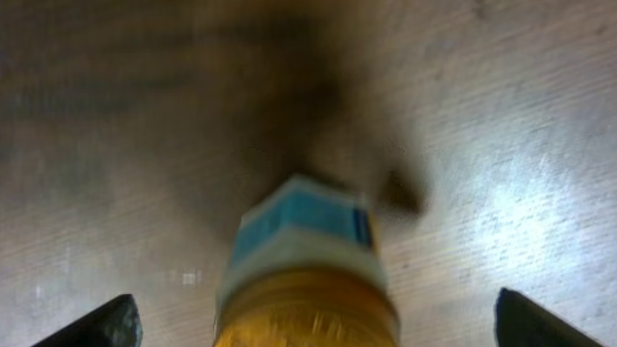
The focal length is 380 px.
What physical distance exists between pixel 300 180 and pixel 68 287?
93 millimetres

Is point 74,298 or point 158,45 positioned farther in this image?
point 74,298

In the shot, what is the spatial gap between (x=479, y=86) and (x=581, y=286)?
7.9cm

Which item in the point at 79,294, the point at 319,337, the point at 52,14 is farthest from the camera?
the point at 79,294

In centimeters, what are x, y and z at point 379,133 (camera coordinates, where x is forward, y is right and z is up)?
(10.9, 2.0, 1.1)

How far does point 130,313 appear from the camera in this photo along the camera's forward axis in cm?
8.5

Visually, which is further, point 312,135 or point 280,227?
point 312,135

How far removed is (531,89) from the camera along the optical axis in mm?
103

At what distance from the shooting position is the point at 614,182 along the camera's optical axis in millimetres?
113

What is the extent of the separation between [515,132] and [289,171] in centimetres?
6.5

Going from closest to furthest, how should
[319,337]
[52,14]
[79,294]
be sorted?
1. [319,337]
2. [52,14]
3. [79,294]

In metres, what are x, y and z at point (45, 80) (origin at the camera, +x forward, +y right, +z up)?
(0.106, -0.074, 0.026)

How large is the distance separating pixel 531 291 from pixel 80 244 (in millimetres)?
152

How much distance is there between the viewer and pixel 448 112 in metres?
0.106

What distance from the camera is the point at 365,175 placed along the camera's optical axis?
114 mm

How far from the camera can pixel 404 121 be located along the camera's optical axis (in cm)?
10.8

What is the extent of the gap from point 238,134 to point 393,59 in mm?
48

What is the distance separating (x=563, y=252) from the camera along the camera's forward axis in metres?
0.122

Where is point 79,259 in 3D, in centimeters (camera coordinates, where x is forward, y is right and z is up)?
(12.8, -7.8, -2.9)

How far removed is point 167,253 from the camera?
0.414 ft

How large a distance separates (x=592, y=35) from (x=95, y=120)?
0.136 meters

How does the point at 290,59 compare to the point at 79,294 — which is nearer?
the point at 290,59

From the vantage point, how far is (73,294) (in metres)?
0.134
